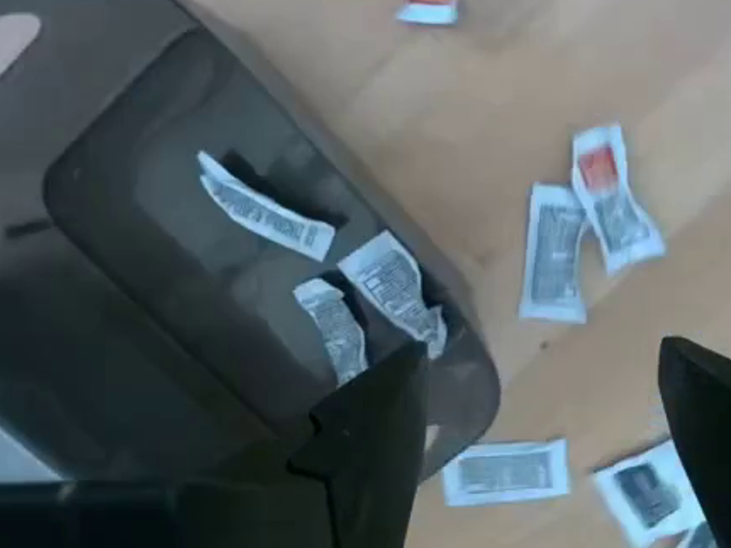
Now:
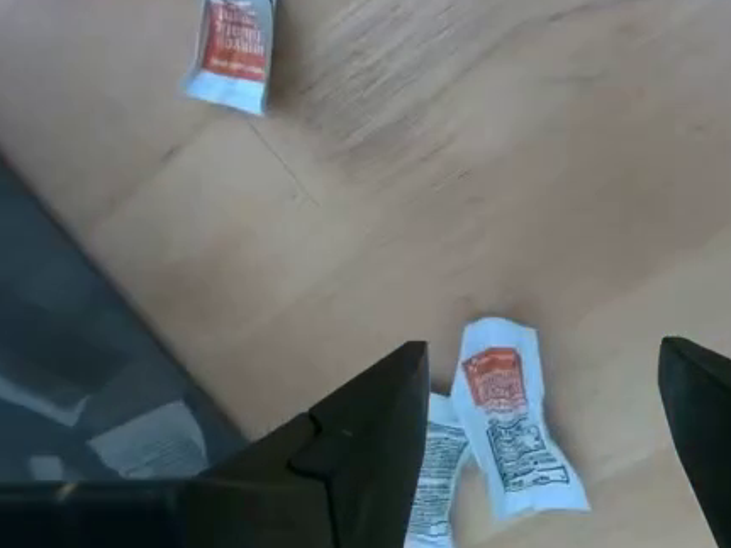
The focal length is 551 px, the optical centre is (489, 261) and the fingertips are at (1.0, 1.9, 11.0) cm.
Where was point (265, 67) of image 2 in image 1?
out of view
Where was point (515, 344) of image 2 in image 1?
[607, 139]
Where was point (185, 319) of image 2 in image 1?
[391, 168]
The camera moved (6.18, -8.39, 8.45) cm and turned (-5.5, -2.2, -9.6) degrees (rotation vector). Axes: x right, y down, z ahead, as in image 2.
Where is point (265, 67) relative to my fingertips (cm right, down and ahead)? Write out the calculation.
Same point in image 1: out of view, so can't triangulate
Depth ≈ 12.1 cm
Right of the camera = (x − centre x) × depth ÷ focal length = (265 − 489) × 12.1 ÷ 551 = -4.9 cm
Down from the camera = (y − centre y) × depth ÷ focal length = (67 − 261) × 12.1 ÷ 551 = -4.3 cm
Offset = (right, down, depth) − fingertips = (-4.9, -4.3, 12.1) − (1.0, 1.9, 11.0) = (-5.9, -6.2, 1.1) cm
Is that point where the fingertips would close? no
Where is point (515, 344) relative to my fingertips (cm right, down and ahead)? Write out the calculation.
Same point in image 1: (607, 139)
Lens distortion: small
Corrected for the turn = (607, 139) rotated by (5.5, 2.2, 9.6) degrees = (656, 105)
Parallax in y = 105 − 344 = -239 px
Pixels from centre = 105 − 261 = -156 px
Depth = (focal length × move down − pixels from centre × move ahead) ÷ parallax = (551 × (-8.39) − (-156) × 8.45) ÷ (-239) = (-4622.89 − (-1318.2)) ÷ (-239) = -3304.69 ÷ (-239) = 13.8 cm
Right of the camera = (x − centre x) × depth ÷ focal length = (515 − 489) × 13.8 ÷ 551 = 0.7 cm
Down from the camera = (y − centre y) × depth ÷ focal length = (344 − 261) × 13.8 ÷ 551 = 2.1 cm
Offset = (right, down, depth) − fingertips = (0.7, 2.1, 13.8) − (1.0, 1.9, 11.0) = (-0.3, 0.2, 2.8) cm
Is that point where the fingertips would close? no
